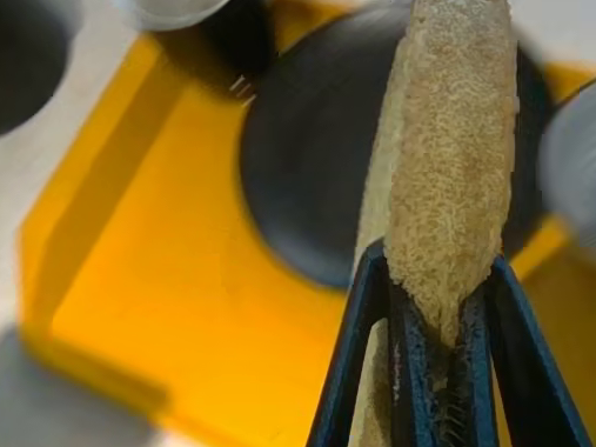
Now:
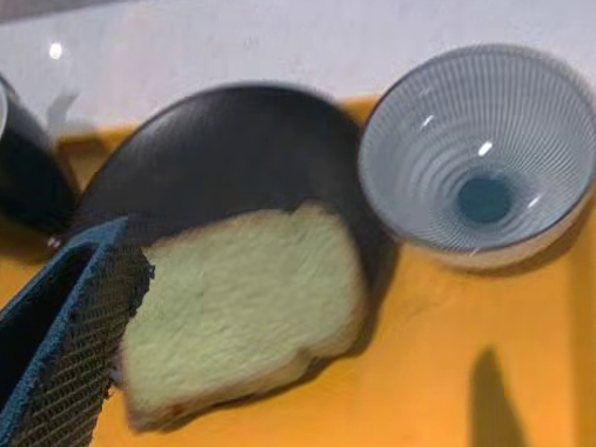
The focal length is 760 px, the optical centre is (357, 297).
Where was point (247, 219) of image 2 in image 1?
hidden
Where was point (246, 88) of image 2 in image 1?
hidden
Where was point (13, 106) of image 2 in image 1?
out of view
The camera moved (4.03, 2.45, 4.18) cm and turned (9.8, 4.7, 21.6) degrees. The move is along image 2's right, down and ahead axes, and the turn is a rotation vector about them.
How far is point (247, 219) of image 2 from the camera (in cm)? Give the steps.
In image 1: hidden, so can't triangulate
Depth by eye ≈ 41.9 cm
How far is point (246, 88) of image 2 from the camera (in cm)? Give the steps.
In image 1: hidden, so can't triangulate
Depth by eye ≈ 45.3 cm
